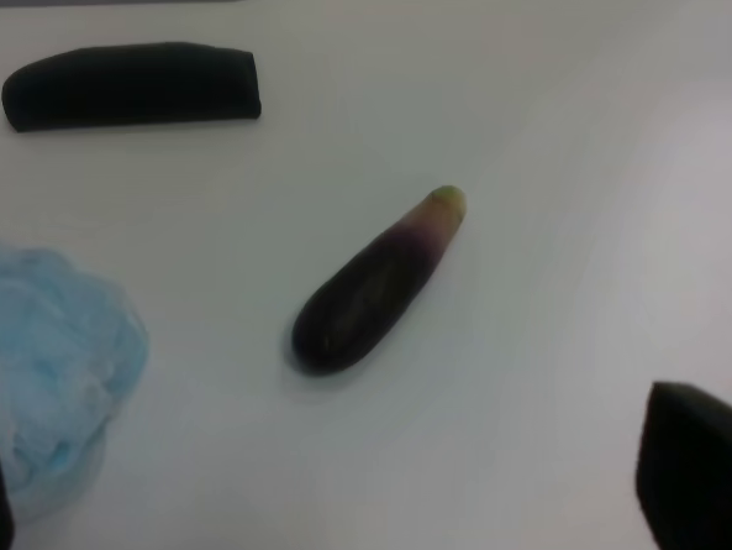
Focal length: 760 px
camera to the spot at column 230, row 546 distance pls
365 mm

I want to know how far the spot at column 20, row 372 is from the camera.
315 mm

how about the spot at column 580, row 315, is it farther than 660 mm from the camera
No

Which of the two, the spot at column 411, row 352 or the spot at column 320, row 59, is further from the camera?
The spot at column 320, row 59

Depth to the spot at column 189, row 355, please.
427 mm

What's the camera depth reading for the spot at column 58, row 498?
349 mm

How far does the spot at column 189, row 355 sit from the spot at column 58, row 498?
105 mm

